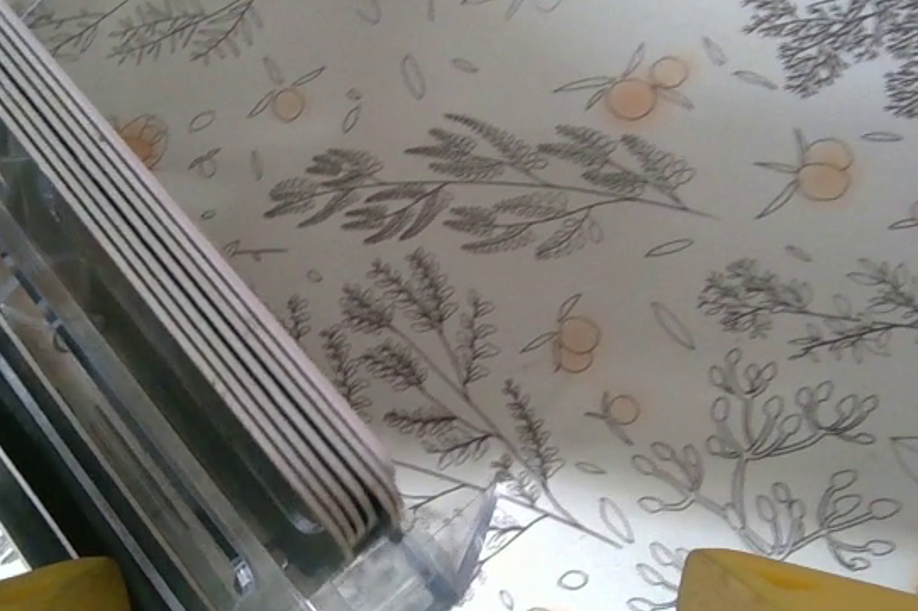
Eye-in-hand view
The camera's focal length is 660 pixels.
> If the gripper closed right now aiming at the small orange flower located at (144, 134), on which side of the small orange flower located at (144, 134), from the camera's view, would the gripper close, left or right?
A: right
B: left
A
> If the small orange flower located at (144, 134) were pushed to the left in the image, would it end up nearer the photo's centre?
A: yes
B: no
B
